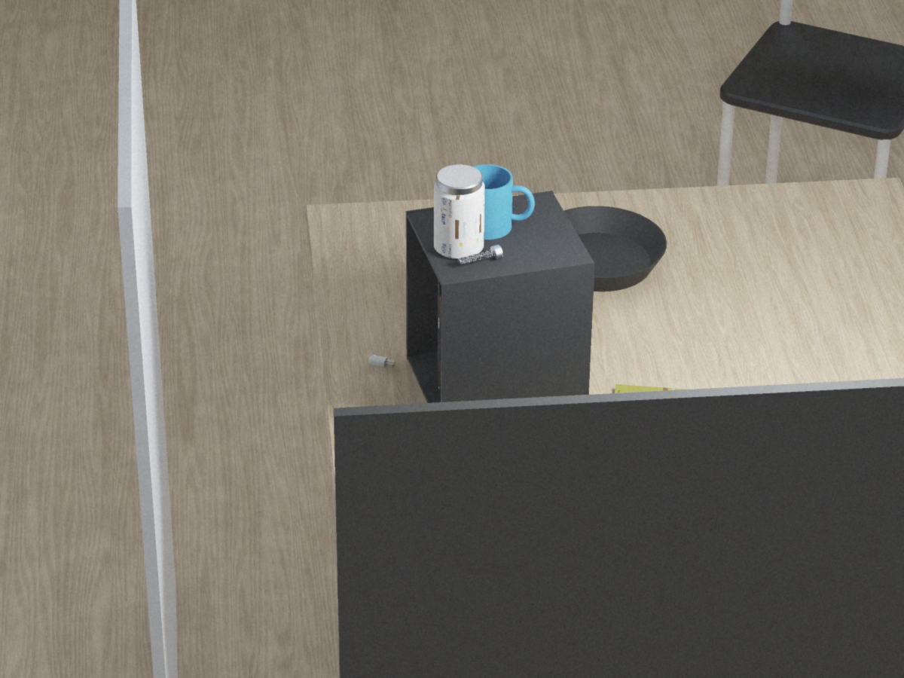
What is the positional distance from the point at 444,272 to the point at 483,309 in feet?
0.288

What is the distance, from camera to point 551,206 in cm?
432.9

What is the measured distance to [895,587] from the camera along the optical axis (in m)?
4.095

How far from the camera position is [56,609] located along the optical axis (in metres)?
5.324

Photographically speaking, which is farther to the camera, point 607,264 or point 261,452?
point 261,452

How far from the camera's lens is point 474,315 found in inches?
164.71

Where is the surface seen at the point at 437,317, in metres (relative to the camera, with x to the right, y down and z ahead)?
(-0.025, -0.036, 4.443)

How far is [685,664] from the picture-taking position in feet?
13.591

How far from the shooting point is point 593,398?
3.841 m

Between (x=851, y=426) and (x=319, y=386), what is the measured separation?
224.6 cm

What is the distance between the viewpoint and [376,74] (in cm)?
716.8

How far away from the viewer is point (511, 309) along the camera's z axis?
4197mm

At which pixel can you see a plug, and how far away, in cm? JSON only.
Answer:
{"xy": [381, 361], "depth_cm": 444.9}

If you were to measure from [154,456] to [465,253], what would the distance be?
2.044 feet

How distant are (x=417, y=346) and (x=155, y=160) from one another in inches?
97.09

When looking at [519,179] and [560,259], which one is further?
[519,179]

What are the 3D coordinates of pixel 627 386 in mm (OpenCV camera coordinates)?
(292, 80, 4392)
